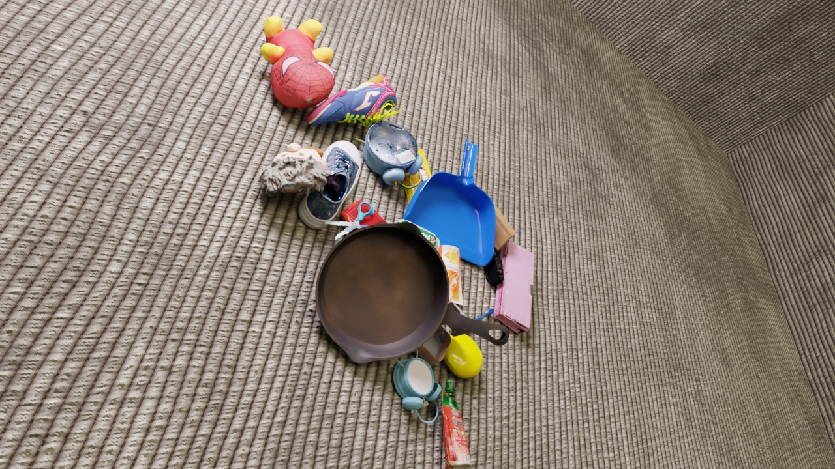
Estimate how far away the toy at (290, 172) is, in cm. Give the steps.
Edge pixels: (261, 173), (329, 173)
Physical size: about 12.2 cm
Apparent size = 329 - 261 = 68 px
Focal length: about 600 px
Distance = focal length * physical size / apparent size = 600 * 12.2 / 68 = 107.6 cm
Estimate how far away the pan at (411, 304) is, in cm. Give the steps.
Edge pixels: (323, 327), (506, 327)
Physical size: about 31.6 cm
Apparent size = 506 - 323 = 183 px
Distance = focal length * physical size / apparent size = 600 * 31.6 / 183 = 103.6 cm
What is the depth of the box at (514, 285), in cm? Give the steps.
Edge pixels: (519, 245), (511, 329)
Physical size: about 19.7 cm
Apparent size = sqrt((519 - 511)^2 + (329 - 245)^2) = 84 px
Distance = focal length * physical size / apparent size = 600 * 19.7 / 84 = 140.7 cm
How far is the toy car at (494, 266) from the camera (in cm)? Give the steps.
Edge pixels: (494, 252), (500, 283)
Physical size: about 7.2 cm
Apparent size = sqrt((500 - 494)^2 + (283 - 252)^2) = 32 px
Distance = focal length * physical size / apparent size = 600 * 7.2 / 32 = 135.0 cm
